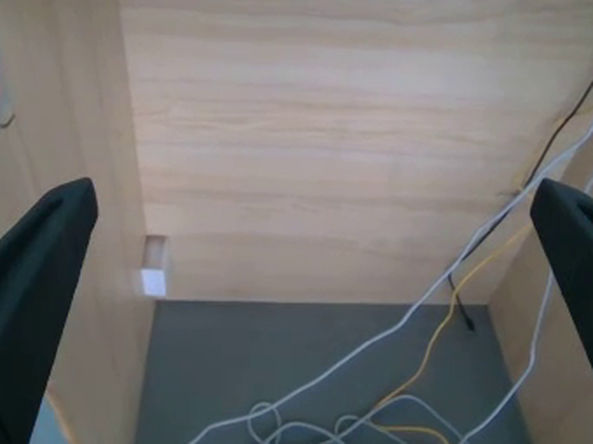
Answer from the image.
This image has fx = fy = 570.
The spot at pixel x=522, y=195 appears at a camera distance of 108.5 centimetres.
The distance between the lens and the spot at pixel x=483, y=127 is 96.5 centimetres.
The distance between the camera and the spot at pixel x=447, y=258 comes out to 120.3 centimetres.
The spot at pixel x=496, y=422 is at a depth of 116.3 centimetres.
In this image, the depth of the spot at pixel x=443, y=399 is roughly 117.1 centimetres.
By my estimate, the spot at pixel x=440, y=260 is 120.6 centimetres from the camera.
The scene depth at the spot at pixel x=356, y=343 is 122.4 centimetres.
